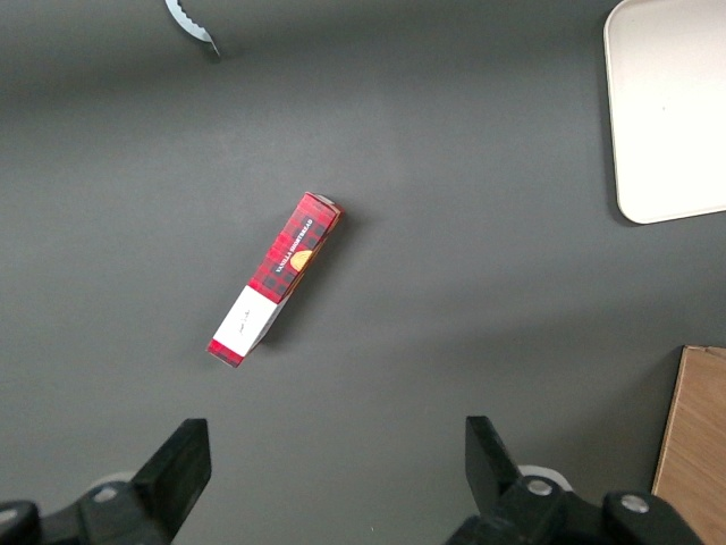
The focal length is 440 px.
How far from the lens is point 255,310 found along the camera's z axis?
18.34 inches

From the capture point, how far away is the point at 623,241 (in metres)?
0.535

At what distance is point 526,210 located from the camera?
53.0cm

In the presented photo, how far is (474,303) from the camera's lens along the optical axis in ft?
1.809

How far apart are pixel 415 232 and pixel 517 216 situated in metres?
0.125

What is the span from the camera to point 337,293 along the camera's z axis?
0.552 metres

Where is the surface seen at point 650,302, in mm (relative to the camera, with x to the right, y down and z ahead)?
(356, 30, 548)

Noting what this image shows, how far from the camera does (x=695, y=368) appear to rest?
533 mm

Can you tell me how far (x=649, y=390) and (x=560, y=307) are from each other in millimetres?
164

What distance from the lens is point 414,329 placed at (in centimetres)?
55.8

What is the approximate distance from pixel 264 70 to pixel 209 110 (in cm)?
8.1

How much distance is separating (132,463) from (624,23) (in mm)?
851

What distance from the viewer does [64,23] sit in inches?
19.86

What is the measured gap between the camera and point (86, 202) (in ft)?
1.768

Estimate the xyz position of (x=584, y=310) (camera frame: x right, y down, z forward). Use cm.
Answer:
(27.4, 4.0, 55.0)

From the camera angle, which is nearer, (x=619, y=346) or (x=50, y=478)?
(x=619, y=346)

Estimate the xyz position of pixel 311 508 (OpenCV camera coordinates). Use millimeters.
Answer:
(-76, 318, 607)

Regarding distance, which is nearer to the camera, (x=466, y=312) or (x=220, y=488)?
(x=466, y=312)

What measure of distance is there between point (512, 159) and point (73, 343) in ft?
1.970

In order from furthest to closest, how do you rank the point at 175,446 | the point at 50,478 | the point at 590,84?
the point at 50,478
the point at 590,84
the point at 175,446

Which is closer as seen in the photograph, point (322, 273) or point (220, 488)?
point (322, 273)

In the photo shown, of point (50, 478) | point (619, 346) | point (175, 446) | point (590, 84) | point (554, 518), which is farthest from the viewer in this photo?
point (50, 478)

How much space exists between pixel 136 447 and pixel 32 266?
0.902ft
